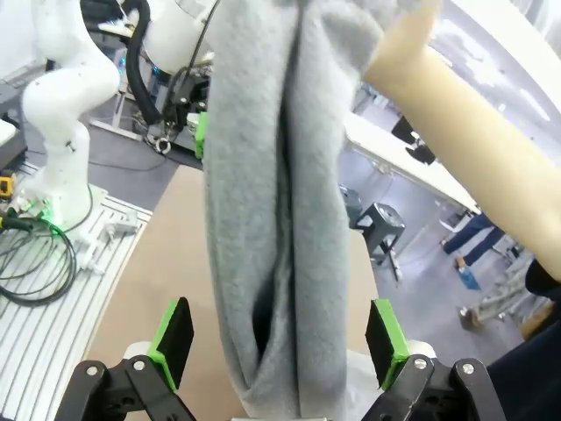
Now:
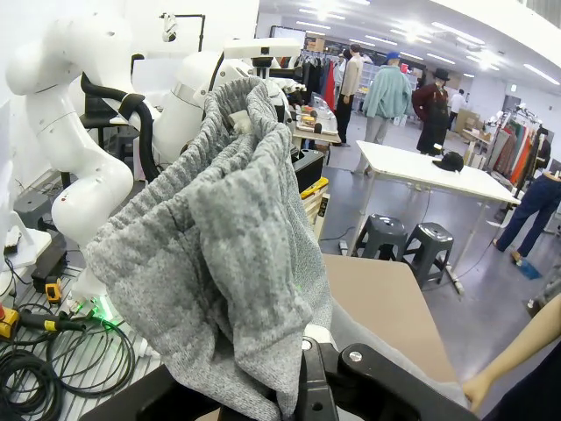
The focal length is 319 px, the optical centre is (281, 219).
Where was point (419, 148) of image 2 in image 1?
[394, 133]
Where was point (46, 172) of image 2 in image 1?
[21, 67]
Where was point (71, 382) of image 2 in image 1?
[7, 286]
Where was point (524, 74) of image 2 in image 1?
[517, 99]
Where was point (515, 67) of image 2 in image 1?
[511, 89]
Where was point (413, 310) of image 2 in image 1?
[361, 279]
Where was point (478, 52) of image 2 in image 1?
[478, 62]
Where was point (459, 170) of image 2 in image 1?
[429, 164]
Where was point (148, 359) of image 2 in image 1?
[89, 273]
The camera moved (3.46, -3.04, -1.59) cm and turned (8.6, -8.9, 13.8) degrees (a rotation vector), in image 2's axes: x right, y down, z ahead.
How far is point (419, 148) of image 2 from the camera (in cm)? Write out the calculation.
Match in image 1: (394, 133)
Lens distortion: too large to triangulate
Depth ≈ 350.5 cm
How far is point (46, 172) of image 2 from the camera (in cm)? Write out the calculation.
Match in image 1: (21, 67)
Lens distortion: too large to triangulate
Depth ≈ 257.8 cm
